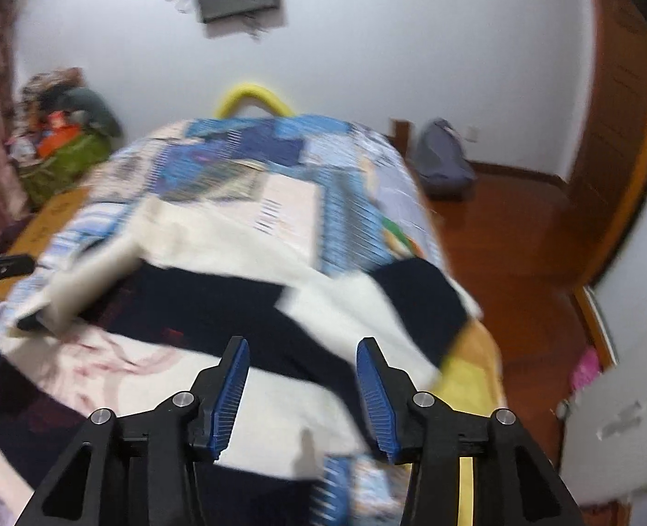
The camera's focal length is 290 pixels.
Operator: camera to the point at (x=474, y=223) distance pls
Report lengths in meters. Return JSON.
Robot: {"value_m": 1.23}
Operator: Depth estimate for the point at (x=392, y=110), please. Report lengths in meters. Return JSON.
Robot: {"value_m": 1.38}
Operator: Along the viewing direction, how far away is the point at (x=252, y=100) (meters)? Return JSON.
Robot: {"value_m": 1.32}
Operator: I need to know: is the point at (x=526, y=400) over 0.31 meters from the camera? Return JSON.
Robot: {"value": true}
